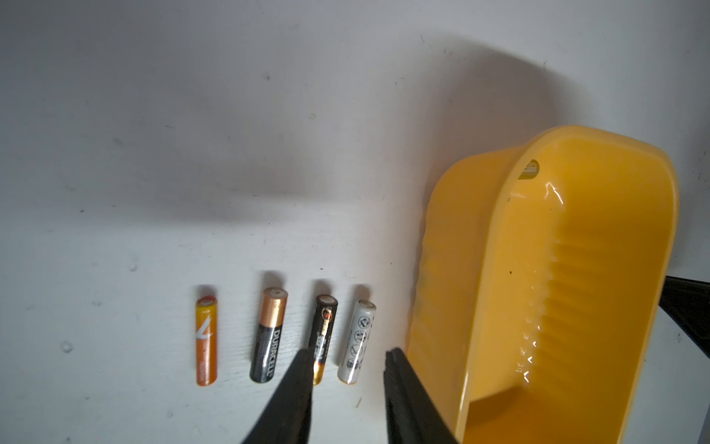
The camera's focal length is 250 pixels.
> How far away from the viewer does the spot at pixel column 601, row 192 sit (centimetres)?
18.6
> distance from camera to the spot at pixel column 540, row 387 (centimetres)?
22.2
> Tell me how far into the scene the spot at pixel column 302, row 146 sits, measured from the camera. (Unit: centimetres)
14.0
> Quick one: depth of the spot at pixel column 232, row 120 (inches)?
5.0
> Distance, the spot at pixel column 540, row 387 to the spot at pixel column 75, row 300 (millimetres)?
335
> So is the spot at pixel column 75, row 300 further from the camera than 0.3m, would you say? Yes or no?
no
